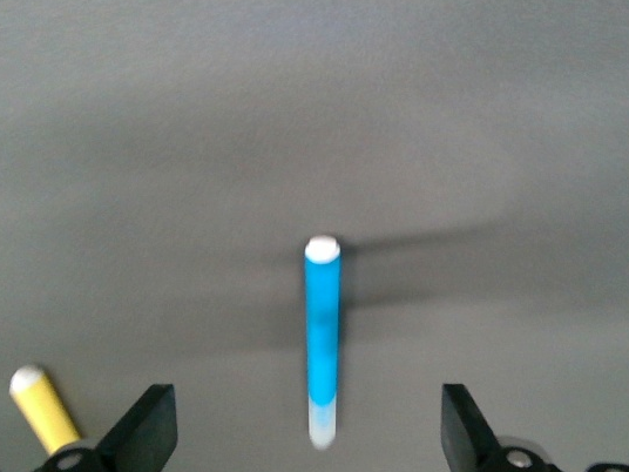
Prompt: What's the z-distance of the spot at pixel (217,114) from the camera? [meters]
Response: 0.175 m

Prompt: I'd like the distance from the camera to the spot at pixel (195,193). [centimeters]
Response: 19.3 cm

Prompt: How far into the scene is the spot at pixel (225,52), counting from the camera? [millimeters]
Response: 164 mm

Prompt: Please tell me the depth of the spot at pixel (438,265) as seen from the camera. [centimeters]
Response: 19.8 cm

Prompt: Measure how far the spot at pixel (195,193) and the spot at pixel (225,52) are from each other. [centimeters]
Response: 5.9 cm

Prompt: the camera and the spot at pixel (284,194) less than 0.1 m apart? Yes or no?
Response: no

